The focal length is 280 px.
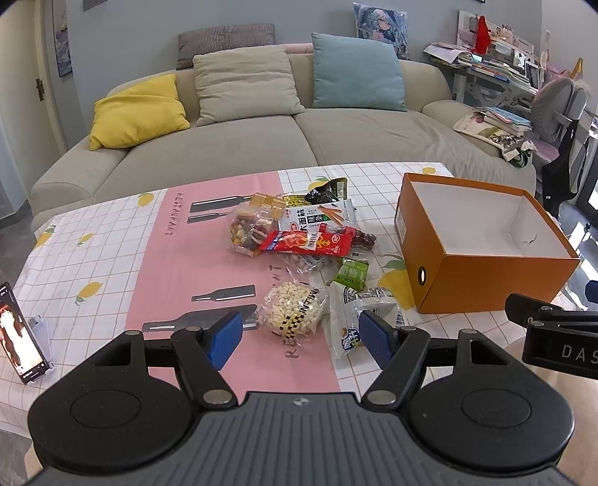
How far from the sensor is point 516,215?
472 mm

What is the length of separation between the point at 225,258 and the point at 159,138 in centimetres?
78.4

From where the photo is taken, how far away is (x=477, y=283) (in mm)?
322

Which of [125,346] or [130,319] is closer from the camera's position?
[125,346]

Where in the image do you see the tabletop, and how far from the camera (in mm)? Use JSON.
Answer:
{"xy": [112, 262], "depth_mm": 460}

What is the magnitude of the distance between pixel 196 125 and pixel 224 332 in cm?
111.7

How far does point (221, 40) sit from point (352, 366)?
1.450 m

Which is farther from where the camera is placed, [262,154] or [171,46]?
[171,46]

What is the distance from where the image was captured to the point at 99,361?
0.067 m

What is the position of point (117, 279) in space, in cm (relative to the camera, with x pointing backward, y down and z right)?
(-42.7, 5.3, -33.3)

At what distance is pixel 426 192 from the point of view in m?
0.465

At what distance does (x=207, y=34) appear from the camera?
1029 millimetres

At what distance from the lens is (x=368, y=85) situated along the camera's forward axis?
43.39 inches

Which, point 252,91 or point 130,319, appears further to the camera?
point 252,91

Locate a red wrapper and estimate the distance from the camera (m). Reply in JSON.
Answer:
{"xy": [310, 241], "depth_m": 0.445}

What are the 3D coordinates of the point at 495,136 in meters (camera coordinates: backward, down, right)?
(-0.904, -0.485, 0.828)

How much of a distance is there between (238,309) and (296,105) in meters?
0.974

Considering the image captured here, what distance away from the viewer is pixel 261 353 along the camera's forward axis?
1.100 ft

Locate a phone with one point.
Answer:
(19, 337)

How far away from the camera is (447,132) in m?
0.966

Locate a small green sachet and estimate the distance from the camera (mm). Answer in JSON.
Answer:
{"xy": [351, 273], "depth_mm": 390}
